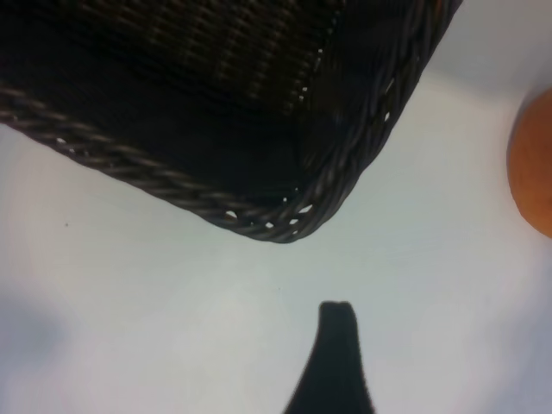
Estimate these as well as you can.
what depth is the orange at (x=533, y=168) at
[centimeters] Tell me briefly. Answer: The distance between the lens and the orange at (x=533, y=168) is 20.9 centimeters.
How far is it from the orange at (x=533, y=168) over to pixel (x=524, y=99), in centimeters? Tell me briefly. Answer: A straight line from the orange at (x=533, y=168) to pixel (x=524, y=99) would be 3.7 centimeters long.
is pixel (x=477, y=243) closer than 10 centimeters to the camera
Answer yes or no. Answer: No
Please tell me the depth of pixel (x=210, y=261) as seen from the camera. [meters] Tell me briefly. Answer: The camera sees pixel (x=210, y=261) at a depth of 0.232 meters.
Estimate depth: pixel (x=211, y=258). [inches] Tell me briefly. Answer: Pixel (x=211, y=258) has a depth from the camera of 9.1 inches.
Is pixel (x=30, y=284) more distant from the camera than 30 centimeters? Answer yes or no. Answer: No
